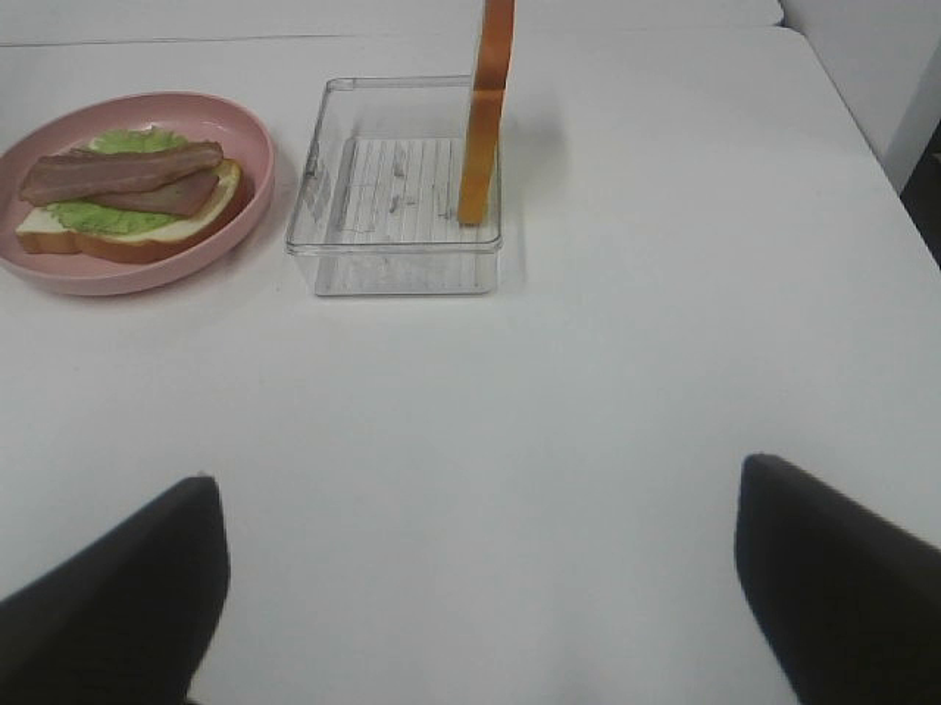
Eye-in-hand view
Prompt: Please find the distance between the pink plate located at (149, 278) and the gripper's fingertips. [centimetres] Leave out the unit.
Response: 40.9

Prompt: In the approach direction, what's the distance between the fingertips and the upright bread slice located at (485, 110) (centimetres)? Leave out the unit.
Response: 36.3

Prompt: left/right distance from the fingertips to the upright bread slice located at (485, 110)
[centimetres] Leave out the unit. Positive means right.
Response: +1.7

